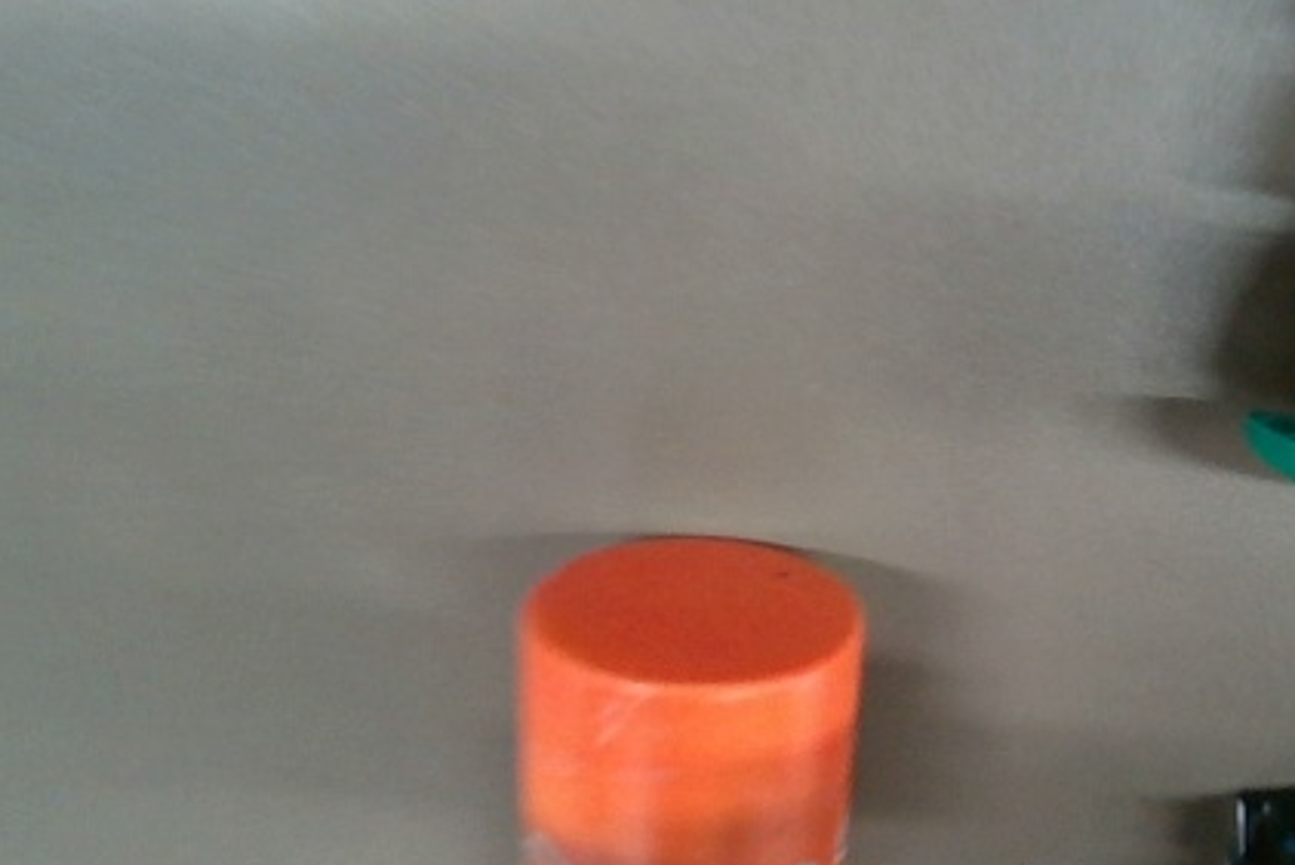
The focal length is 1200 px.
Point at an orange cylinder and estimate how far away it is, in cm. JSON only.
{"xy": [687, 666], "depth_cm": 14.8}
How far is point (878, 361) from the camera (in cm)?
17.2
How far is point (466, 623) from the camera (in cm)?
18.9
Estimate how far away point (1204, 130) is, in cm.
15.9
